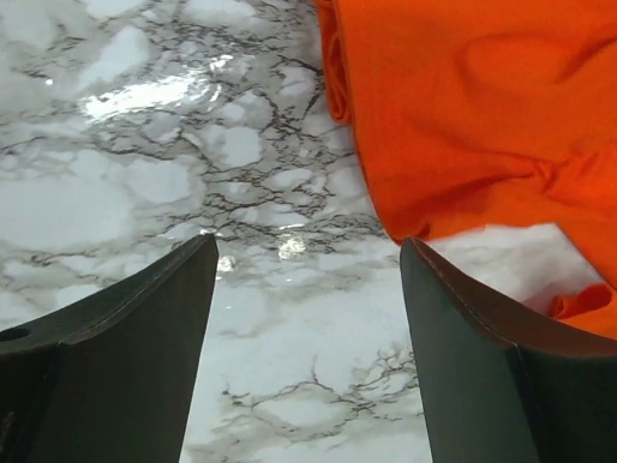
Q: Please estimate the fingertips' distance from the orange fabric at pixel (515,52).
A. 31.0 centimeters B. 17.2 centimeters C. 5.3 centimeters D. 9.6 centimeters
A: B
